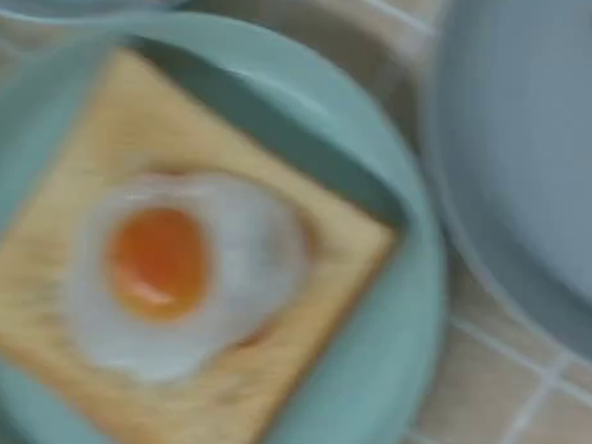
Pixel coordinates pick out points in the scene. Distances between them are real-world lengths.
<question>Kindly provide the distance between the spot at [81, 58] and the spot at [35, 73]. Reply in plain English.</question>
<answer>The straight-line distance between the spot at [81, 58] and the spot at [35, 73] is 17 mm.</answer>
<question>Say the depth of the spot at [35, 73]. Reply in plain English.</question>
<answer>The picture puts the spot at [35, 73] at a depth of 416 mm.</answer>
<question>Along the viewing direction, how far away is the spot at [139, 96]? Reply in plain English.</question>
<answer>The estimated depth of the spot at [139, 96] from the camera is 403 mm.</answer>
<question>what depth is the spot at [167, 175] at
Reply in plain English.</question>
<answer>The spot at [167, 175] lies at roughly 396 mm from the camera.</answer>
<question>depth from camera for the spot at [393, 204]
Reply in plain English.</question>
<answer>The camera is separated from the spot at [393, 204] by 392 mm.</answer>
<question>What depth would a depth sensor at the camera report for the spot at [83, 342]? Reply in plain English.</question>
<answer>The spot at [83, 342] sits 389 mm from the camera.</answer>
